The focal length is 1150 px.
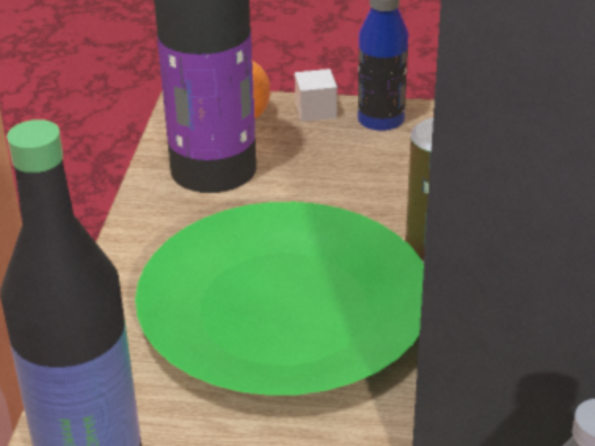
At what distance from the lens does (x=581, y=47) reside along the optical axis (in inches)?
23.06

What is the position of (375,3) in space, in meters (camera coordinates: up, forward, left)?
(0.218, 1.146, -0.078)

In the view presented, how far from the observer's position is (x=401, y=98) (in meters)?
1.206

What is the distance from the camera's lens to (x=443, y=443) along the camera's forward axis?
791 millimetres

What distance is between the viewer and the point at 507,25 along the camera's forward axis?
1.948 feet

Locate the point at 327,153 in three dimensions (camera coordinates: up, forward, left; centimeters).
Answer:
(7.2, 118.9, -3.1)

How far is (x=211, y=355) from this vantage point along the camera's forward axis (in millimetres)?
938

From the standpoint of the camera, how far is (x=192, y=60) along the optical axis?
104.5 centimetres

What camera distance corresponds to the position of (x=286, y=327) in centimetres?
97.2

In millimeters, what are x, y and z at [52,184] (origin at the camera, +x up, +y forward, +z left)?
(23, 676, 144)

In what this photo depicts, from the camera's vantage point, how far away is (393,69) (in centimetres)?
117.8

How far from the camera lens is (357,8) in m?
2.878
